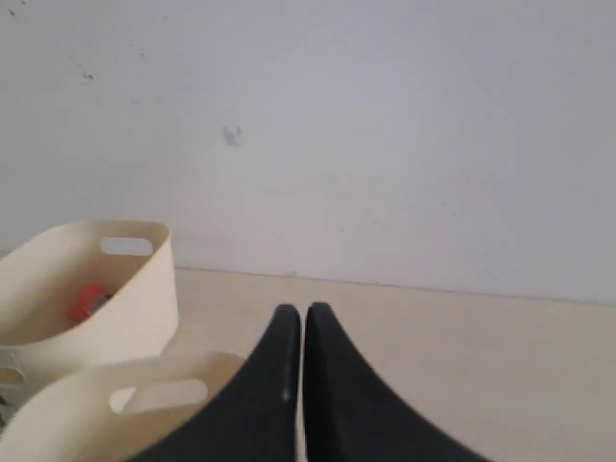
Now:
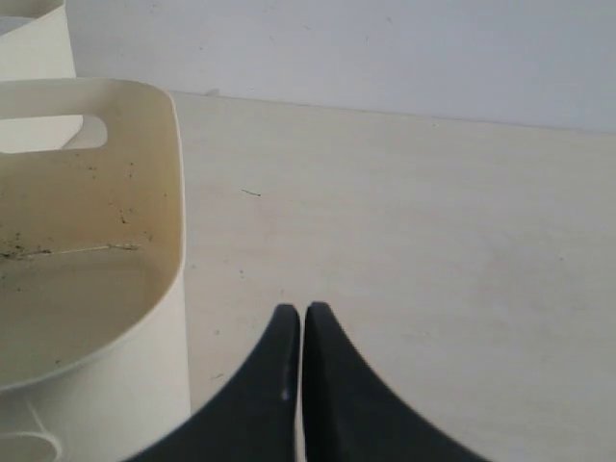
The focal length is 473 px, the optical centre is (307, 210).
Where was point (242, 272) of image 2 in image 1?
out of view
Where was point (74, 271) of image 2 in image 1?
out of view
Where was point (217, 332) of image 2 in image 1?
out of view
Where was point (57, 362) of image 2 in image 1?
out of view
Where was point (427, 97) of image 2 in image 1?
[508, 283]
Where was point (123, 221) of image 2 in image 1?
out of view
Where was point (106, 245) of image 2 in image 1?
out of view
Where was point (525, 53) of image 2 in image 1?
[605, 245]
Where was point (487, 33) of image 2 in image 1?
[563, 228]
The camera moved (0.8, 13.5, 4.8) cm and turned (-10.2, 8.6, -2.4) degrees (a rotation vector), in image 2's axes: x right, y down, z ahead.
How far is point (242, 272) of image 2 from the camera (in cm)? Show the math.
Same point in image 1: out of view, so can't triangulate
Depth ≈ 38.8 cm
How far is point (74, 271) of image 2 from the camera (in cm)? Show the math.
Same point in image 1: out of view, so can't triangulate
Depth ≈ 38.7 cm
